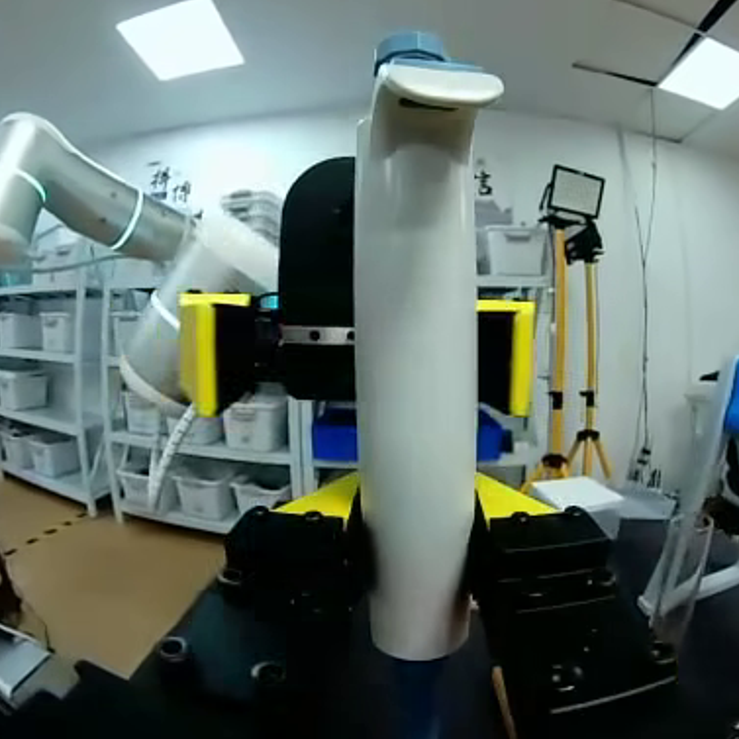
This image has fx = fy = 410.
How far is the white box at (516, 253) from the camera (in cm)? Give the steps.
Real size ~ 23.2 cm
Opposite edges: (516, 226), (516, 275)
Size in pixels = 275 - 226 = 49 px
Distance = focal length * real size / size in pixels = 410 * 23.2 / 49 = 194.1 cm
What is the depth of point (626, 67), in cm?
184.3
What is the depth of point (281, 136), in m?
2.433
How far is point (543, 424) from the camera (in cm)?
222.6
